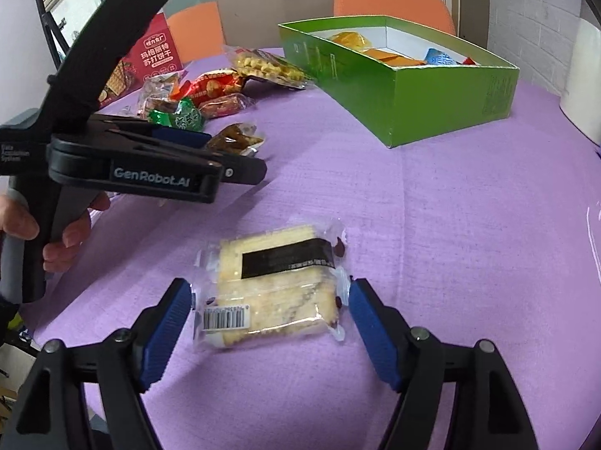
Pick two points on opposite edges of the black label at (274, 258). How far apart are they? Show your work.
Physical span ~ 4.7 cm
Edge pixels: (242, 262), (332, 252)
Span in the image = sqrt((332 - 242)**2 + (262 - 252)**2) = 91 px
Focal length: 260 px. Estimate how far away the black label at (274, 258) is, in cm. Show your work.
Depth = focal length * physical span / span in the image = 260 * 4.7 / 91 = 13.4 cm
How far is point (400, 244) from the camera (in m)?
0.13
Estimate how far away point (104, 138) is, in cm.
9.2
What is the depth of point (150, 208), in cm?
18.4
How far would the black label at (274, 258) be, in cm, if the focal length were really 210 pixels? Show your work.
Depth = focal length * physical span / span in the image = 210 * 4.7 / 91 = 10.8 cm
